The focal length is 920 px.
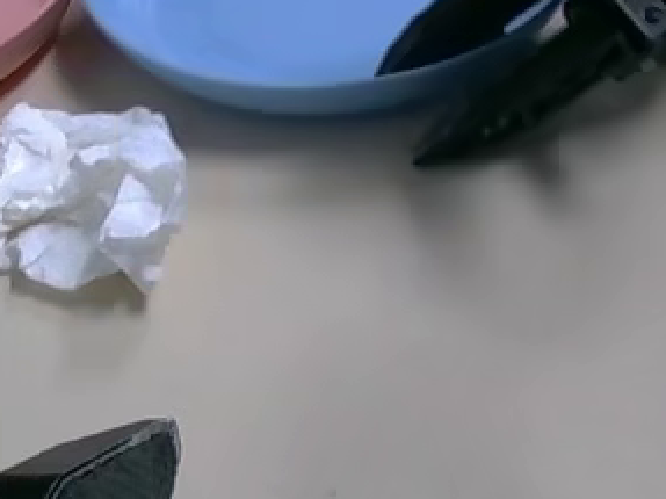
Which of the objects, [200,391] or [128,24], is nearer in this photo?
[200,391]

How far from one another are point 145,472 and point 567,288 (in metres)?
0.190

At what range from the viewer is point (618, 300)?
25.7 cm

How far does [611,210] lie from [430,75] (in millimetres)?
76

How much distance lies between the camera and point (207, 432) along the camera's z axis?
0.782 ft

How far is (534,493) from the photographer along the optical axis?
0.701 ft

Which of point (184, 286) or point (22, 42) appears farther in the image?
point (22, 42)

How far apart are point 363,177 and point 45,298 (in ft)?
0.345

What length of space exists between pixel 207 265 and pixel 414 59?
0.342 ft

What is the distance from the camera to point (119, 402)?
0.816 ft

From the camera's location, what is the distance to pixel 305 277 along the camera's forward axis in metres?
0.275

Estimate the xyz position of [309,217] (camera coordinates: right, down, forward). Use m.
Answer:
(-0.007, -0.009, 0.294)

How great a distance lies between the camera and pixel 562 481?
8.48 inches

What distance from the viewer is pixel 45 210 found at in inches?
11.36

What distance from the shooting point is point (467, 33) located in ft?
1.056

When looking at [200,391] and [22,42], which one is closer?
[200,391]

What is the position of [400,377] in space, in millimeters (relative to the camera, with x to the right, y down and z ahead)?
(18, 34, 244)

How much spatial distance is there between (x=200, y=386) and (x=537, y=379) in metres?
0.091

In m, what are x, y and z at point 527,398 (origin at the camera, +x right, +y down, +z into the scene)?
(0.051, 0.039, 0.235)

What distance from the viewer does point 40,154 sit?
30.0 cm

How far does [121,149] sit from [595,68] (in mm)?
147
